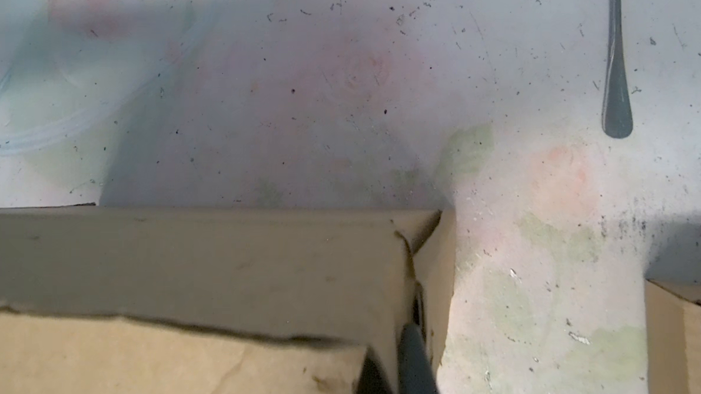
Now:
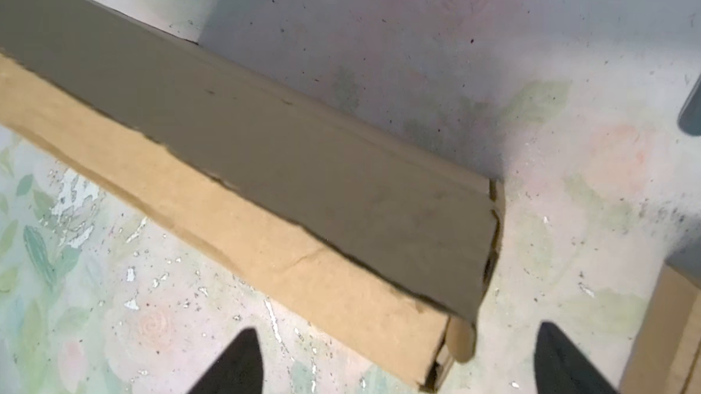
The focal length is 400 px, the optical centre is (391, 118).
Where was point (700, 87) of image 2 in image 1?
[611, 89]
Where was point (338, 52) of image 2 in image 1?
[255, 164]
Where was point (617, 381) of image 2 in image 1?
out of view
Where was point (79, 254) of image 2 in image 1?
out of view
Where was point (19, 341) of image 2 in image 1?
out of view
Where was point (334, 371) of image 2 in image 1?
out of view
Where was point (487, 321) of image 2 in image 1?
out of view
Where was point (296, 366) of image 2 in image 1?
out of view
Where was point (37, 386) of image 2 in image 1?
out of view
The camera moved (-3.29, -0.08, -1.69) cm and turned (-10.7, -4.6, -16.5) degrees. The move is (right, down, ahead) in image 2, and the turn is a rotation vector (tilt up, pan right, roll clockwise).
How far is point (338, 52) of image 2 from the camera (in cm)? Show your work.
Match in image 1: (255, 164)
Lens distortion: small
Corrected for the turn = (255, 164) rotated by (10.7, 4.6, 16.5) degrees = (292, 55)
Parallax in x = 292 - 338 = -46 px
Pixels from centre = 292 - 391 = -99 px
Depth = (focal length · move right - pixels from centre · move ahead) / parallax = (400 · (-3.29) - (-99) · (-1.69)) / (-46) = (-1316 - 167.31) / (-46) = -1483.31 / (-46) = 32.2 cm
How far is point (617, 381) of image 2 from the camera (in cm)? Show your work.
Match in image 1: out of view, so can't triangulate
Depth by eye ≈ 25.9 cm
